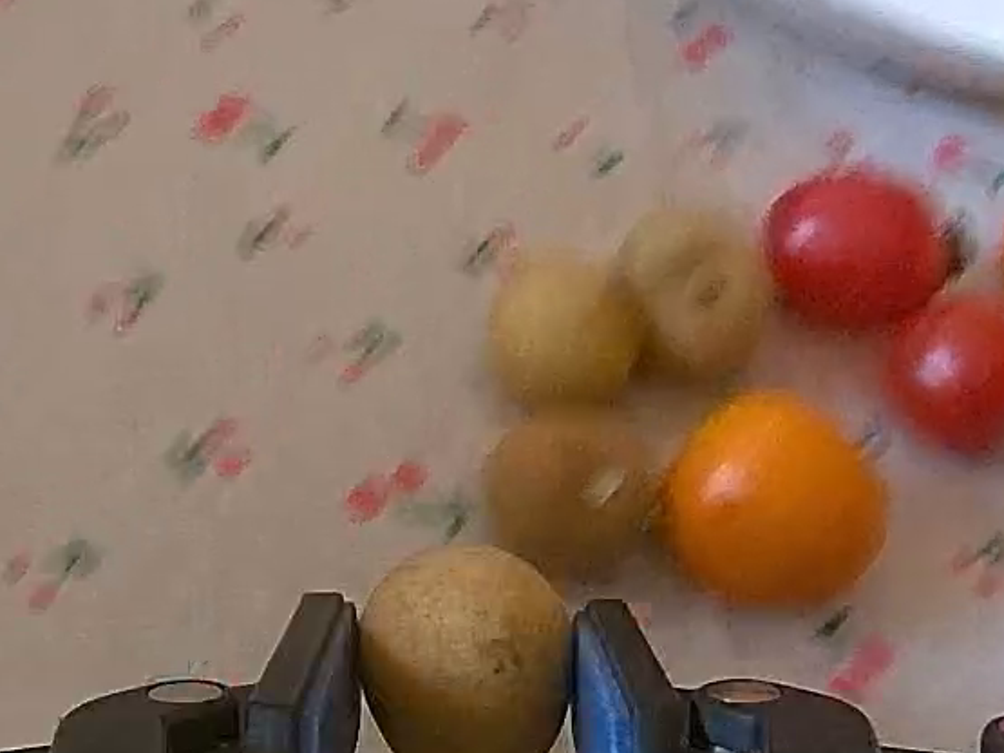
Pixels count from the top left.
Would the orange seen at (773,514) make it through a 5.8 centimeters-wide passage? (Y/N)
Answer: Y
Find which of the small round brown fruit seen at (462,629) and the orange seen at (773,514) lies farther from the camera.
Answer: The orange sits farther back.
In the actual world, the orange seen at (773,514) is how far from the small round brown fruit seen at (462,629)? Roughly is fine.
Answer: It's about 0.08 meters.
